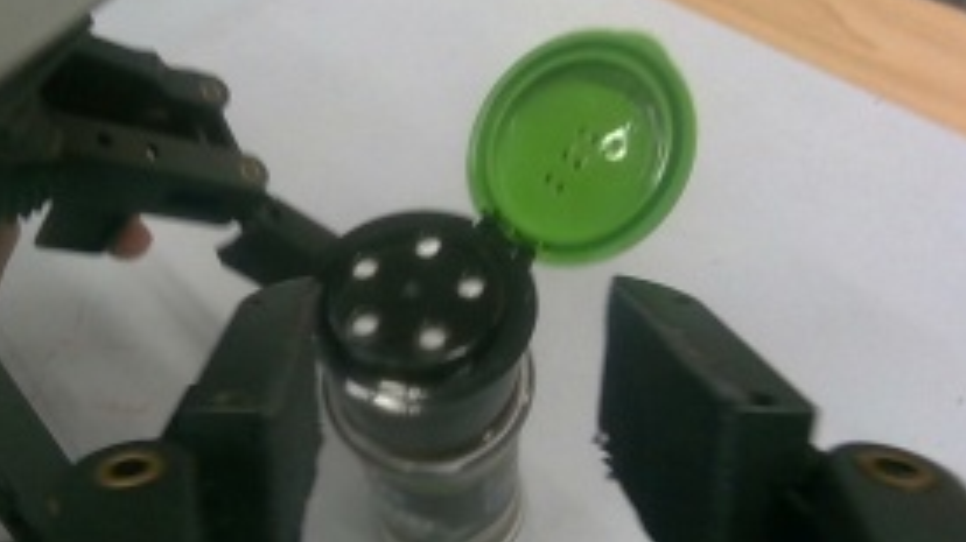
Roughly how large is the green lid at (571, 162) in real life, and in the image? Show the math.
Physical size ≈ 3.9 cm
Opposite edges: (516, 236), (661, 43)
Apparent size = √((661 - 516)² + (236 - 43)²) = 241 px
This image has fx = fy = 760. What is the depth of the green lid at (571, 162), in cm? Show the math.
Depth = focal length · physical size / apparent size = 760 · 3.9 / 241 = 12.3 cm
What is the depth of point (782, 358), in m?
0.23
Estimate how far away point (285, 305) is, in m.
0.10
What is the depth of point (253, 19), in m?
0.35
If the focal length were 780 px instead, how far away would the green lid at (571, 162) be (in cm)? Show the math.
Depth = focal length · physical size / apparent size = 780 · 3.9 / 241 = 12.6 cm
